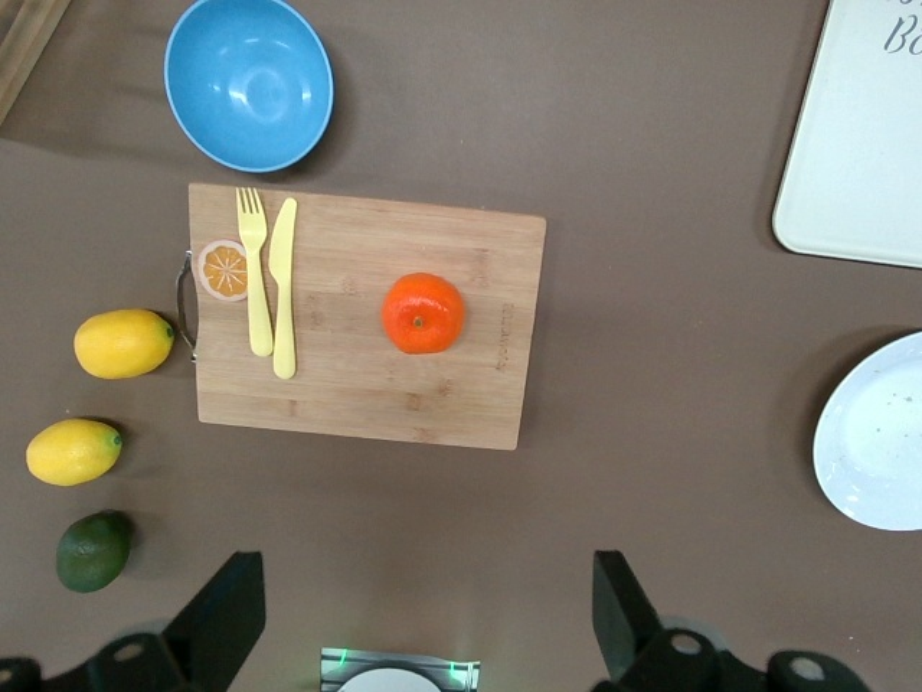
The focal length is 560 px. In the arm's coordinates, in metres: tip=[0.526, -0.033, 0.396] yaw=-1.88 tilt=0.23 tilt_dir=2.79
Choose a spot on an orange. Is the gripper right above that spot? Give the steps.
Orange: pixel (424, 309)
Where the gripper would land: (457, 294)
Error right in the picture: about -0.029 m
Error up in the picture: about -0.005 m
Picture right, in the arm's axes = (cos(yaw), sin(yaw)) = (cos(-1.88), sin(-1.88)) = (-0.304, -0.953)
Picture up, in the arm's axes = (-sin(yaw), cos(yaw)) = (0.953, -0.304)
Move = error right * picture right + error up * picture up = -0.029 * (-0.304, -0.953) + (-0.005) * (0.953, -0.304) = (0.004, 0.029) m
Target = tip + move = (0.526, -0.033) + (0.004, 0.029) = (0.530, -0.004) m
Distance to move = sqrt(0.004^2 + 0.029^2) = 0.029 m
Lined up (within 0.02 m)? 0.029 >= 0.02, so no
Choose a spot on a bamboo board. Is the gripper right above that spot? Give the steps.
Bamboo board: pixel (356, 388)
Where the gripper would land: (457, 294)
Error right in the picture: about -0.106 m
Error up in the picture: about -0.100 m
Picture right, in the arm's axes = (cos(yaw), sin(yaw)) = (cos(-1.88), sin(-1.88)) = (-0.304, -0.953)
Picture up, in the arm's axes = (-sin(yaw), cos(yaw)) = (0.953, -0.304)
Move = error right * picture right + error up * picture up = -0.106 * (-0.304, -0.953) + (-0.100) * (0.953, -0.304) = (-0.063, 0.131) m
Target = tip + move = (0.526, -0.033) + (-0.063, 0.131) = (0.463, 0.098) m
Distance to move = sqrt((-0.063)^2 + 0.131^2) = 0.145 m
Lined up (within 0.02 m)? 0.145 >= 0.02, so no
